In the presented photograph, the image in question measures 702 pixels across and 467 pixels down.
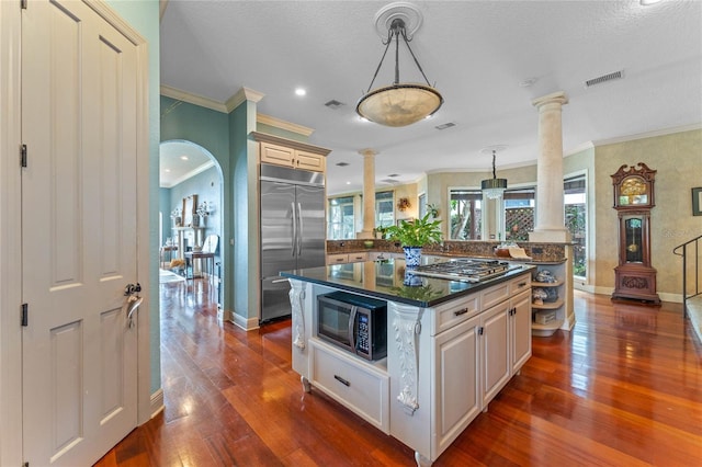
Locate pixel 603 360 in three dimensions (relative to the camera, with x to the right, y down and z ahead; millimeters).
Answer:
(2391, 1198, 2752)

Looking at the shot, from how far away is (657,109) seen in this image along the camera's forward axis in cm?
410

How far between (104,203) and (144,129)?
0.57 meters

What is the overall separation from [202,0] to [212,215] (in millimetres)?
6005

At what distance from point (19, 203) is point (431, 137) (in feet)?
17.6

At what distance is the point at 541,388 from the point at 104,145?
3.39m

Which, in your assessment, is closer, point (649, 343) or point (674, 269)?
point (649, 343)

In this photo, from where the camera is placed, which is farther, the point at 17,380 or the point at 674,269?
the point at 674,269

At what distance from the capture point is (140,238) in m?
1.85

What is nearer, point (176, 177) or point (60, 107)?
point (60, 107)

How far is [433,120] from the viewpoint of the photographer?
4551 mm

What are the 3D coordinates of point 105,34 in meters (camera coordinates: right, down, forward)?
(-1.37, -1.11, 1.62)

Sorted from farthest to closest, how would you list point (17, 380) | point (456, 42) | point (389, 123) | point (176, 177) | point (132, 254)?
point (176, 177) → point (456, 42) → point (389, 123) → point (132, 254) → point (17, 380)

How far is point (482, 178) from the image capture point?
818cm

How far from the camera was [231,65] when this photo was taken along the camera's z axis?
299 centimetres

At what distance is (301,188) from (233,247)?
1237 mm

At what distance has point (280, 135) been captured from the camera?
180 inches

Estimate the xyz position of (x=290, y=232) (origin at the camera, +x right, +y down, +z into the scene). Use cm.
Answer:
(-84, -1, 400)

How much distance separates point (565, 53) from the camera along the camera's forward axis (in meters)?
2.77

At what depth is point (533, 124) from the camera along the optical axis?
4.73 metres

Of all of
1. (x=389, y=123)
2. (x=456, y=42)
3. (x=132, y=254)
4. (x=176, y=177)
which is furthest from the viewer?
(x=176, y=177)

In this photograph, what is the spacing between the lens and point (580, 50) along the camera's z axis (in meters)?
2.74

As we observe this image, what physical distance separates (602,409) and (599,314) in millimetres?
2933
